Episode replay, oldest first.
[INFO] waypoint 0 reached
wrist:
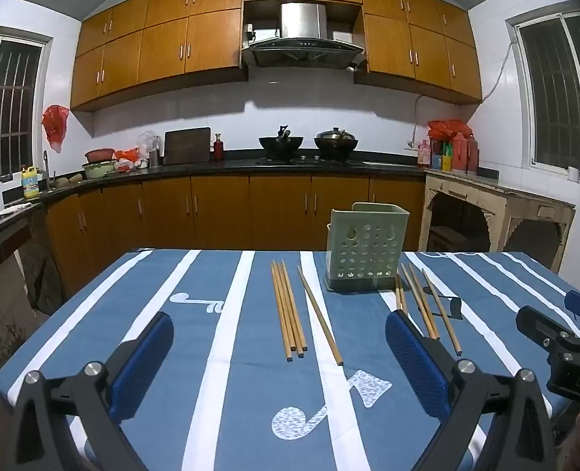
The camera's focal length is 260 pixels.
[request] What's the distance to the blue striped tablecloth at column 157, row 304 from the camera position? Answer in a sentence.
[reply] It's 0.37 m away.
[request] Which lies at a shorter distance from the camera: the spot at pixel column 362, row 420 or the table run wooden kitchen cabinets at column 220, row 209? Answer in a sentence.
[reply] The spot at pixel column 362, row 420 is closer to the camera.
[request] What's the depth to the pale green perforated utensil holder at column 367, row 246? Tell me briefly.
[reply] Roughly 0.41 m.
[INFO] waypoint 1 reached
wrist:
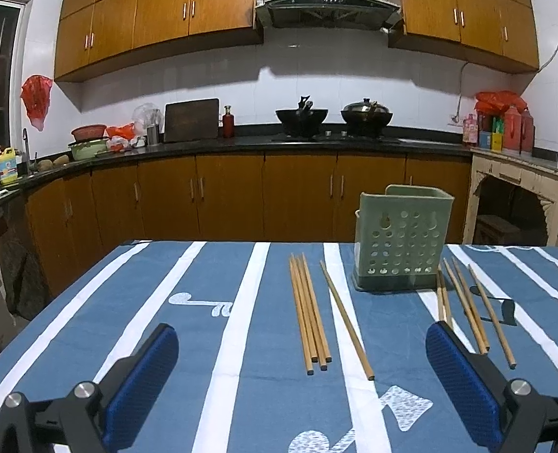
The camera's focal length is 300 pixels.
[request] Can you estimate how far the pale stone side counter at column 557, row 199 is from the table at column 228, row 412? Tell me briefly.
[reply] Best guess: 1.19 m.
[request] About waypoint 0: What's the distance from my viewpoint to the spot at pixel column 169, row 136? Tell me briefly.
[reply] Somewhere near 1.92 m.
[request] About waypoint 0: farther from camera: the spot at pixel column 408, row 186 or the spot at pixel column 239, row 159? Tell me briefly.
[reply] Probably the spot at pixel column 239, row 159.
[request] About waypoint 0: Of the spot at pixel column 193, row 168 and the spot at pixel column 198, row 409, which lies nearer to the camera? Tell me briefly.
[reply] The spot at pixel column 198, row 409, I think.
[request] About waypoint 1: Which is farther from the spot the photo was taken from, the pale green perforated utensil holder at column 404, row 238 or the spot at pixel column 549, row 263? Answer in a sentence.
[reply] I think the spot at pixel column 549, row 263.
